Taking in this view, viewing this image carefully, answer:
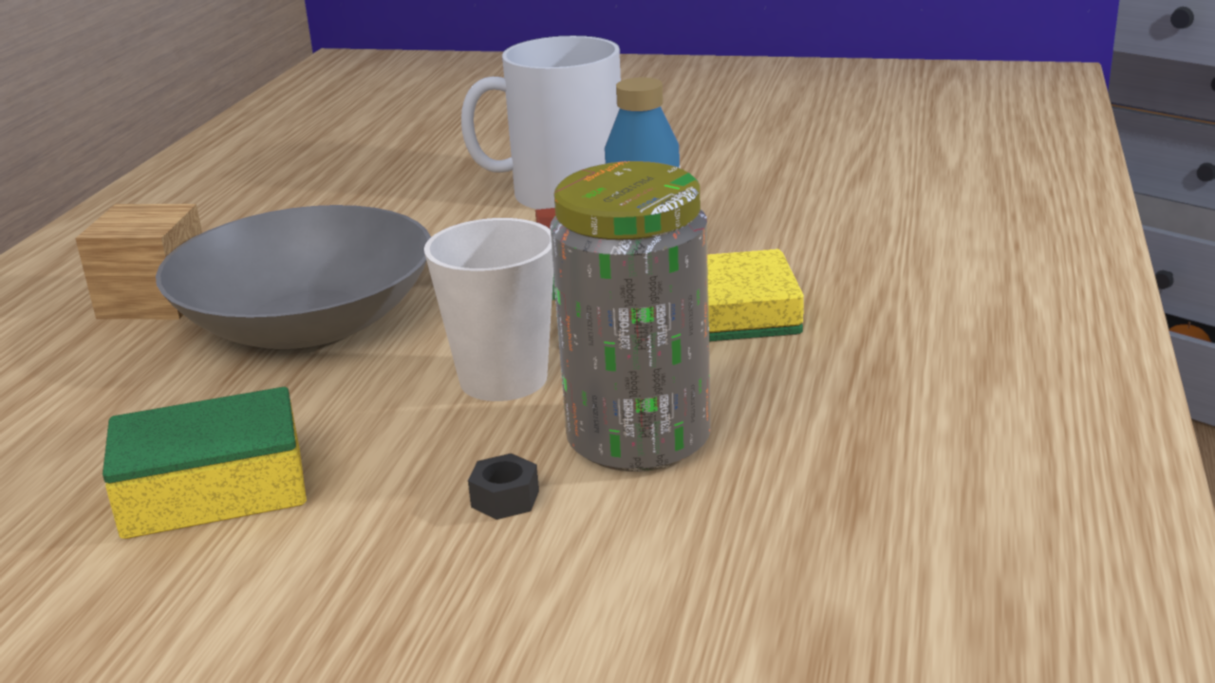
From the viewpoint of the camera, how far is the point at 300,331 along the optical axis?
2.654 feet

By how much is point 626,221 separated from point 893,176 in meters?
0.489

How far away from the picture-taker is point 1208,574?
609mm

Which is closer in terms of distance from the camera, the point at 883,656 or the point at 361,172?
the point at 883,656

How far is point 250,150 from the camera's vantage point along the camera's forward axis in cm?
120.9

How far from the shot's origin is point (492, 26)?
4.756 ft

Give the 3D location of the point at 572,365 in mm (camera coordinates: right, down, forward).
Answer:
(-18, 13, 691)

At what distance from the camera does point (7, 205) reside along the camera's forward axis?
295.9cm

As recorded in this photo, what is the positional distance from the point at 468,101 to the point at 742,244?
24.3cm

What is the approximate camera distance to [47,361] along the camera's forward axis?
857 millimetres

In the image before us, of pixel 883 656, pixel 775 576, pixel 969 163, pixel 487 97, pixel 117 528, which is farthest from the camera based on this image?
pixel 487 97

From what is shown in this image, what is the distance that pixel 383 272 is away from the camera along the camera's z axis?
3.016 ft

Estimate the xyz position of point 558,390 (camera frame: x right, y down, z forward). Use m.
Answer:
(-0.029, 0.029, 0.790)

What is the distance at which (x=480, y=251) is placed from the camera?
0.800m

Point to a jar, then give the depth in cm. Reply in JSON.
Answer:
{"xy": [632, 313], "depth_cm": 65.8}

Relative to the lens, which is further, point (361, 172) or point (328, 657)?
point (361, 172)

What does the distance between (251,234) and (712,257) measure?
324 mm

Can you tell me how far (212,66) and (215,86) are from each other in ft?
0.717

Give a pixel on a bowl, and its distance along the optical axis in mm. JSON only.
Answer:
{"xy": [295, 274], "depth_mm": 935}
